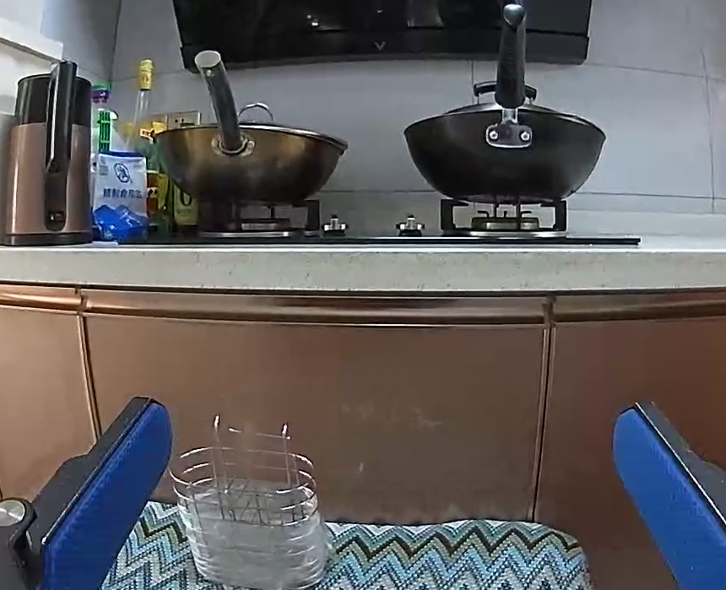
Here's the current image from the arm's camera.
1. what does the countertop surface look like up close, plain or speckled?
The countertop is pale with fine speckles.
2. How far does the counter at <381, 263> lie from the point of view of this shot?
It's roughly 548mm from the lens.
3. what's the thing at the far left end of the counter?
It looks like a brownish-pink electric kettle with a black handle.
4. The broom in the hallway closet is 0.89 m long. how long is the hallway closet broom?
The broom is 0.89 m long.
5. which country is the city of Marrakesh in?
Morocco
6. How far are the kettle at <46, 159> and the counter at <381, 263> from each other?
Around 503mm.
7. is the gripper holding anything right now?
No, the blue-padded jaws are open and nothing is held between them.
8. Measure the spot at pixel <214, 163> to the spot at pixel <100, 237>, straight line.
About 245mm apart.
